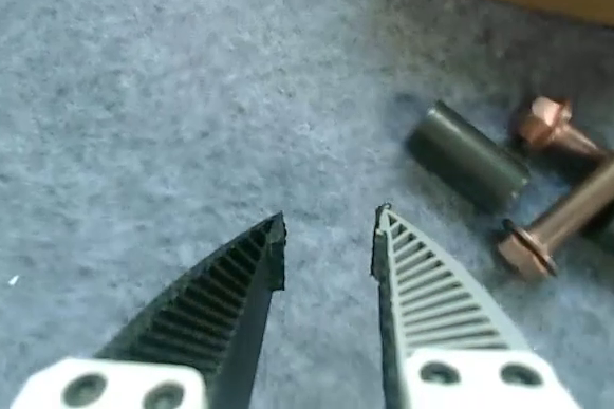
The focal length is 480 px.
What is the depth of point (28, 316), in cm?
14.0
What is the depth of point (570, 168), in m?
0.150
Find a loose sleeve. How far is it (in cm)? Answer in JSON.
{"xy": [467, 155], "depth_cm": 13.6}
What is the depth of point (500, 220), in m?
0.147
